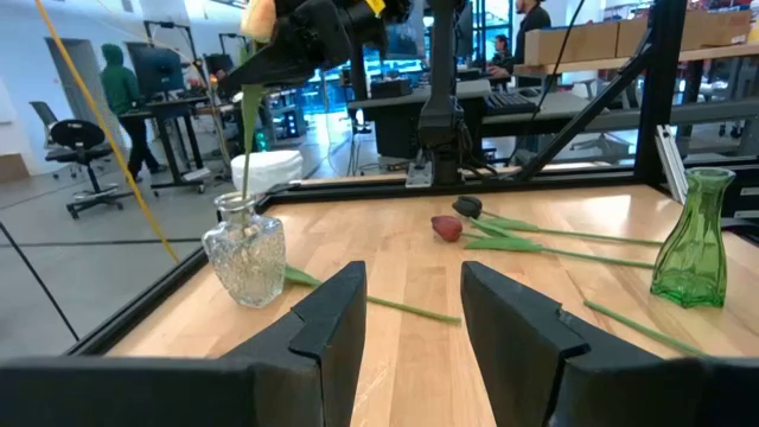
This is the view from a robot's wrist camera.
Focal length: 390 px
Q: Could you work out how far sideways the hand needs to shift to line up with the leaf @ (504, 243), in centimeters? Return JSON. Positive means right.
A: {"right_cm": 15.4}
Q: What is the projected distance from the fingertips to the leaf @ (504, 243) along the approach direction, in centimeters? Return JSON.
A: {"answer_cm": 38.4}
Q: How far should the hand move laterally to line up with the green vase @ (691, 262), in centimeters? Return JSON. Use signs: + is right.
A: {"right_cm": 28.7}
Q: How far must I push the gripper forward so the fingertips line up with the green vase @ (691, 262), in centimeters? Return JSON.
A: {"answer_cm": 23.5}
